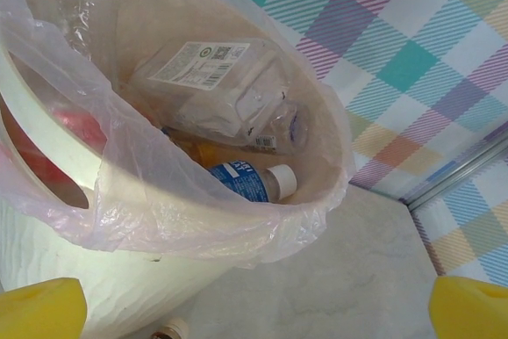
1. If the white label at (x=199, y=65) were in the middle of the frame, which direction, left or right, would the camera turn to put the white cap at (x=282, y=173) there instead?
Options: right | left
right
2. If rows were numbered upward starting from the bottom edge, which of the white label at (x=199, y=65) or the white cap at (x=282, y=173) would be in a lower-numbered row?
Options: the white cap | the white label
the white cap
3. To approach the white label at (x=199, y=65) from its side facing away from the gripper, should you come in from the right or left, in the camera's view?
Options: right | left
left
